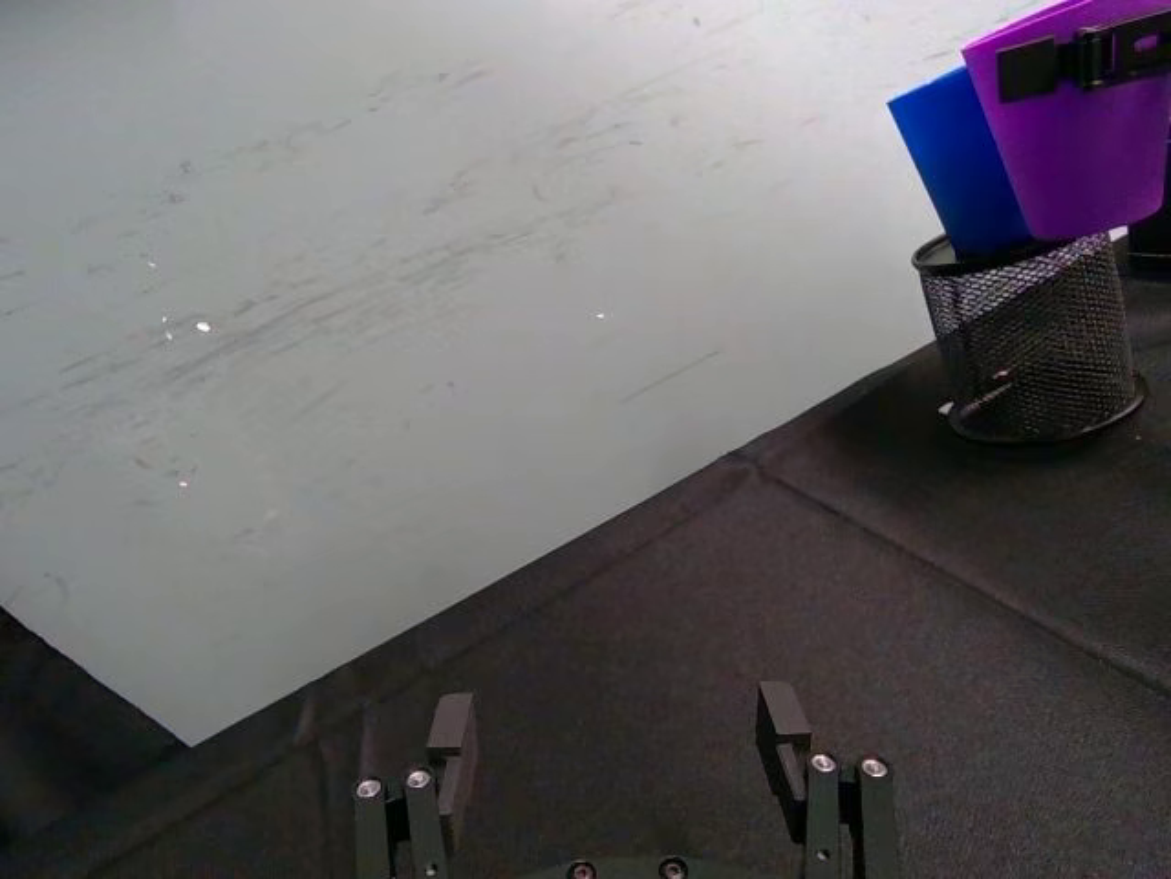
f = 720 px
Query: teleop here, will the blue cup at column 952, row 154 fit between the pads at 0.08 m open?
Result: Yep
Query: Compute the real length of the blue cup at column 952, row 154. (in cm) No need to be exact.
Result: Approx. 8 cm
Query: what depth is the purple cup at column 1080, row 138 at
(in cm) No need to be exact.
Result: Approx. 28 cm
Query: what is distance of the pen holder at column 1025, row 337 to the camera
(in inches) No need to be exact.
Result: Approx. 13 in
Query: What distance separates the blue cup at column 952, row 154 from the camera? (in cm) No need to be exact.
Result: Approx. 32 cm
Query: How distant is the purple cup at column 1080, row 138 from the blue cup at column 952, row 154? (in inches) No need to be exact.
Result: Approx. 2 in
